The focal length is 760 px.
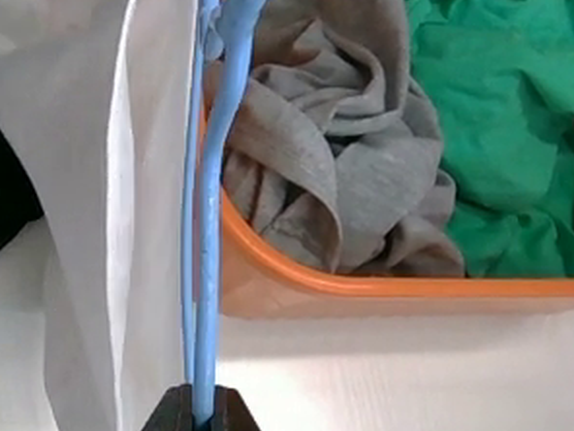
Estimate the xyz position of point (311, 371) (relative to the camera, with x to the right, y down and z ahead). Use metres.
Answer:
(0.016, 0.106, 0.513)

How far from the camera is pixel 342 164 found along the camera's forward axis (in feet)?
1.363

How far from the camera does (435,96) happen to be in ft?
1.613

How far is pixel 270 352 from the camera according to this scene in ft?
1.659

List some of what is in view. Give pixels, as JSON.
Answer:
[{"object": "white fabric", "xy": [95, 202]}]

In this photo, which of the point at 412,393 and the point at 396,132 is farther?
the point at 412,393

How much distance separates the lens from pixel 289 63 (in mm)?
464

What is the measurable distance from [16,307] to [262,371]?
16.5 centimetres

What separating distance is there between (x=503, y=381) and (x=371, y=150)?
0.246 meters

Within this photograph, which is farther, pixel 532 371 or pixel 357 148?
pixel 532 371

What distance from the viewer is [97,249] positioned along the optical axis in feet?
0.931

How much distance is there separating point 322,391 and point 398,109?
197 millimetres

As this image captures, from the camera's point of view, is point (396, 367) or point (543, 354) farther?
point (543, 354)

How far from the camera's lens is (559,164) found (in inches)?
23.88

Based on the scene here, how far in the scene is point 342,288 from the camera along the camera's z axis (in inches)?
13.70

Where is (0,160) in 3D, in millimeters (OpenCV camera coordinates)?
(-173, -34, 453)

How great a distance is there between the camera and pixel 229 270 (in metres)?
0.386
